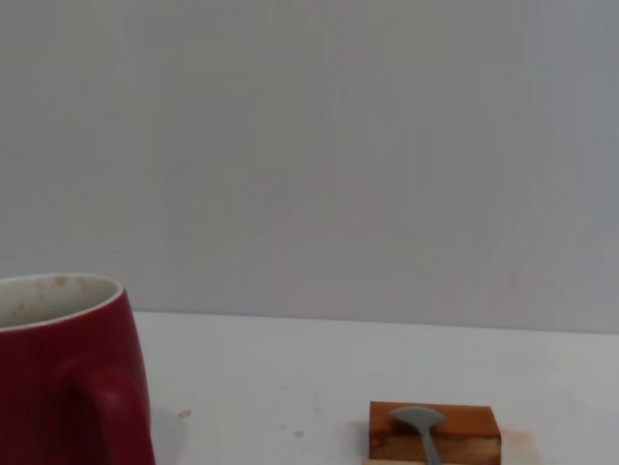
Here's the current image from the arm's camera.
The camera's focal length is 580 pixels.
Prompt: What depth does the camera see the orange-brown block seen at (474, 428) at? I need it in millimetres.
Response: 275 mm.

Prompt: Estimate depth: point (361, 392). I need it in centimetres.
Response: 35.2 cm.

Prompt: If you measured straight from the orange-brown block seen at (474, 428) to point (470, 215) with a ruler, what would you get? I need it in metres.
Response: 0.193 m.

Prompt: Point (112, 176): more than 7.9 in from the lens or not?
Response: Yes.

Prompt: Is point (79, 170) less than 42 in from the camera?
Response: Yes.

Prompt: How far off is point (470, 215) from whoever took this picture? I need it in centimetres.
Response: 43.3 cm.

